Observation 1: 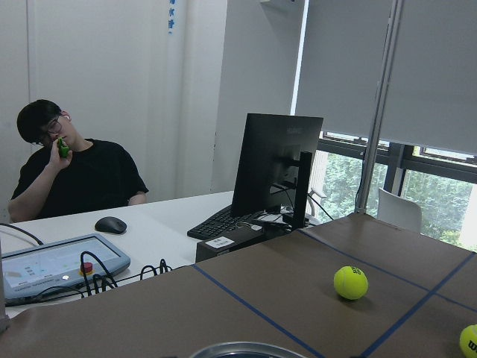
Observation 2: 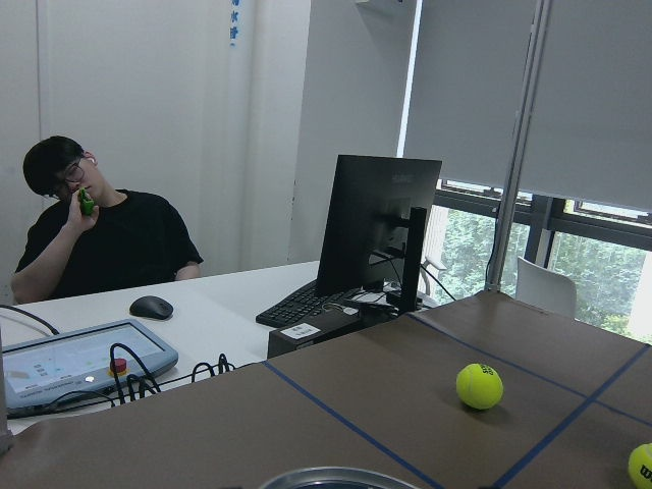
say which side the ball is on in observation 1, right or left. right
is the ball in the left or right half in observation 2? right
